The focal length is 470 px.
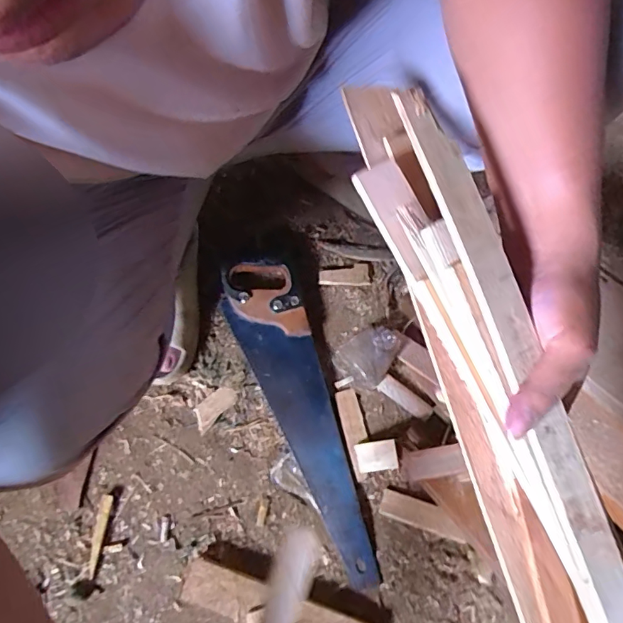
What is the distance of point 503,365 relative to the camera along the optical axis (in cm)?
30.3

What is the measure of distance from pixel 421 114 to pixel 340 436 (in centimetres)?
48.6

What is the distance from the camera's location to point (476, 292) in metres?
0.305

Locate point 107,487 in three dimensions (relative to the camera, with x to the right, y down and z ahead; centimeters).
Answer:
(-28.7, 24.6, 66.1)

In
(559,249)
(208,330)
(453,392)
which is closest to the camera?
(559,249)

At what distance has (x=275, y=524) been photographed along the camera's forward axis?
661 mm

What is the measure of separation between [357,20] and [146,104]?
0.237m

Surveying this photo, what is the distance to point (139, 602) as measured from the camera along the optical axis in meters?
0.620

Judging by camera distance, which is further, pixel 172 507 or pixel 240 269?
pixel 240 269

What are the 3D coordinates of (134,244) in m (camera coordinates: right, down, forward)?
(-0.141, -0.053, 0.374)

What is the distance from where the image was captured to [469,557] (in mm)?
641

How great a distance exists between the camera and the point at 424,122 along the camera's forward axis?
312 mm

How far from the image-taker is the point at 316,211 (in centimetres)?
78.8

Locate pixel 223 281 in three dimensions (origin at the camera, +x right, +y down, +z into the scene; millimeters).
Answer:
(-135, -47, 726)

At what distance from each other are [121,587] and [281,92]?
2.116 feet

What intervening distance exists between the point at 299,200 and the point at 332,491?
46.2 cm

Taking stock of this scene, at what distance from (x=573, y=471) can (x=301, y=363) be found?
44.6 centimetres

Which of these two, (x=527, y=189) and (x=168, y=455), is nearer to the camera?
(x=527, y=189)

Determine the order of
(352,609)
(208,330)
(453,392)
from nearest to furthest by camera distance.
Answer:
(453,392) → (352,609) → (208,330)

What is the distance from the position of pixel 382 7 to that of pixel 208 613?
724mm

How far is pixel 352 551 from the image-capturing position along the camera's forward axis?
64.8 centimetres

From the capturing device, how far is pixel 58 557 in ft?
2.097
